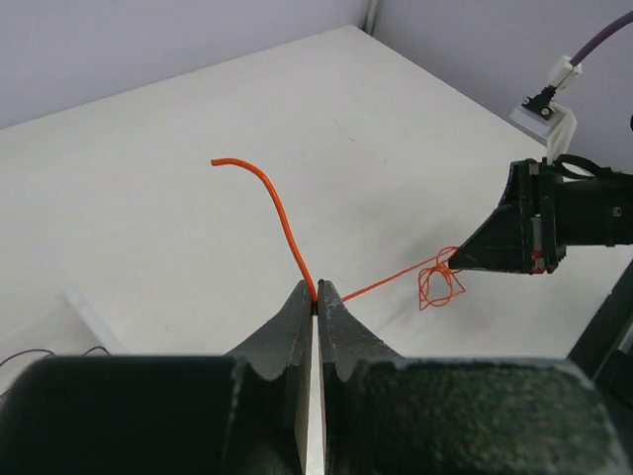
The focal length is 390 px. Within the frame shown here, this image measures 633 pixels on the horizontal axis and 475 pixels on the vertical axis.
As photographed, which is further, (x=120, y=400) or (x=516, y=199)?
(x=516, y=199)

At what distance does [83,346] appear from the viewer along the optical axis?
36.8 cm

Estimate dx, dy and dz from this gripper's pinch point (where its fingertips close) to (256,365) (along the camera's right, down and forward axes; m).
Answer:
(-0.010, 0.005, -0.079)

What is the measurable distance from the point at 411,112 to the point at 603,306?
42.1 cm

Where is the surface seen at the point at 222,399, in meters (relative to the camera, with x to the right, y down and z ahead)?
(-0.008, 0.013, 0.032)

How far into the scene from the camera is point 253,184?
52.9 centimetres

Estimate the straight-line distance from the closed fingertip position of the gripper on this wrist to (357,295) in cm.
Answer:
30.6

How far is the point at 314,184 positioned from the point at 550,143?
0.979 feet

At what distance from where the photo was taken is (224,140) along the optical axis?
1.885 ft

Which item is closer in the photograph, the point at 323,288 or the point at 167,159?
the point at 323,288

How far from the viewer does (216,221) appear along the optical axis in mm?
482

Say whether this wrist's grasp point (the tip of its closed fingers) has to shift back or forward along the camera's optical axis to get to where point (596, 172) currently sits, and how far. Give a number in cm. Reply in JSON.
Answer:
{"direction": "forward", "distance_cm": 16.5}

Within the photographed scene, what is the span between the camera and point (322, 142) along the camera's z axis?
603 millimetres

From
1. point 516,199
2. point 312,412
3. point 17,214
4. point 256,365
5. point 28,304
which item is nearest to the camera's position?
point 256,365

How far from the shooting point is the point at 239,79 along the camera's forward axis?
0.671 metres

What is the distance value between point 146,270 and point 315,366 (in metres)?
0.392

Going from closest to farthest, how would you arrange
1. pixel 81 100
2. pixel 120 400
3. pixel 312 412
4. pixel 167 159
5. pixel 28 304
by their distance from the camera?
pixel 120 400
pixel 312 412
pixel 28 304
pixel 167 159
pixel 81 100

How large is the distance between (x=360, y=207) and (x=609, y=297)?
0.347m

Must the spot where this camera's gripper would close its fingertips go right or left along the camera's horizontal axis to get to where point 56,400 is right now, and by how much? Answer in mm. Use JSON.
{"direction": "left", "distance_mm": 20}

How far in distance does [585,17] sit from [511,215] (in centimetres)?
49.0

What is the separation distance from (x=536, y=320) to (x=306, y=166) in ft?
1.186

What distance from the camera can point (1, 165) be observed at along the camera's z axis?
0.486 m

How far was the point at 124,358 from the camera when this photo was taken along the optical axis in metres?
0.034

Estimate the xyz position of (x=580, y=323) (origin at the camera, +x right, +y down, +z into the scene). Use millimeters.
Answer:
(320, 97, 471)

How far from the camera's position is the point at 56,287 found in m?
0.401

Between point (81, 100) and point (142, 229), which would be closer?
point (142, 229)

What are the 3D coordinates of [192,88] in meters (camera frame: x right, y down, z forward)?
(-0.210, -0.256, 0.638)
